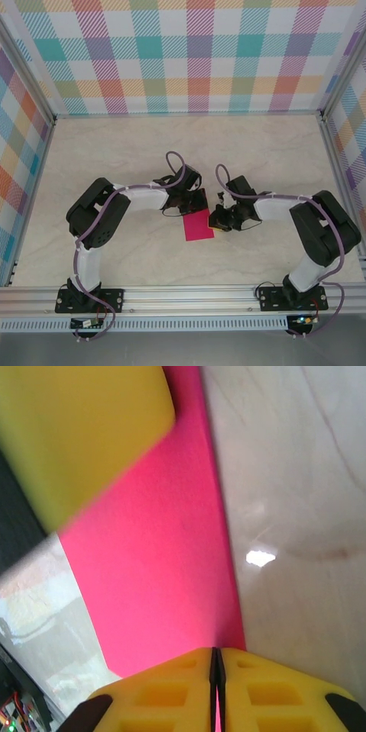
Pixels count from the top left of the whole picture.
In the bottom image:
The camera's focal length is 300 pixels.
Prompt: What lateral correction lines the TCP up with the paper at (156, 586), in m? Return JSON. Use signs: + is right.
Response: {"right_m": -0.021}

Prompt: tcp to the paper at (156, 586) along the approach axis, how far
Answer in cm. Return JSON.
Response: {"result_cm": 1.8}

